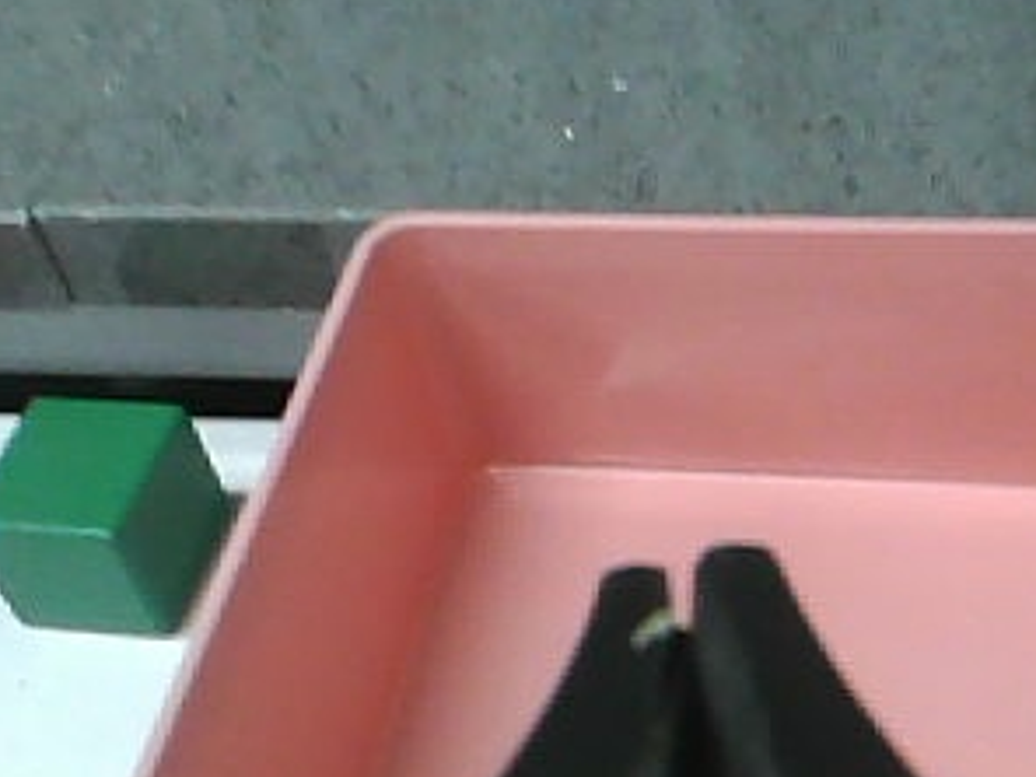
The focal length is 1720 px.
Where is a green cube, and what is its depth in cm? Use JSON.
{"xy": [99, 519], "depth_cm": 47.8}
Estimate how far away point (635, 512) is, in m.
0.51
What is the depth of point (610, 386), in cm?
49.8
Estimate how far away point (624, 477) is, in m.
0.52
